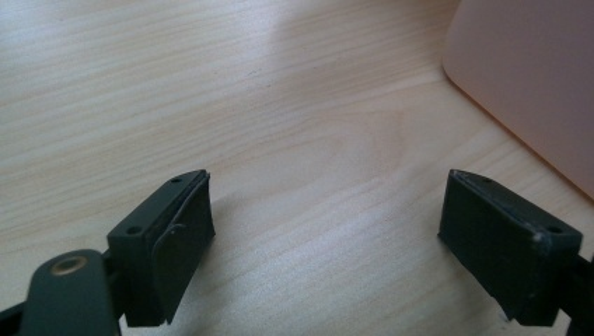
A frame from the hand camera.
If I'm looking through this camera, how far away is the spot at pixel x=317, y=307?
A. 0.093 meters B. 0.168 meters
A
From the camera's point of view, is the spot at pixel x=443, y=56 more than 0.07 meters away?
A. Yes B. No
A
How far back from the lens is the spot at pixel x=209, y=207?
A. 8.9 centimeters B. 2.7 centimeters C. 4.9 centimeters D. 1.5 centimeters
A
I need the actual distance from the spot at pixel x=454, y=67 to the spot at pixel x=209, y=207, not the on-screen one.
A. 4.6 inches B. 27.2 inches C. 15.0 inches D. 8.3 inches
A
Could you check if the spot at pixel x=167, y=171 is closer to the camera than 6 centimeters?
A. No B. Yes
A
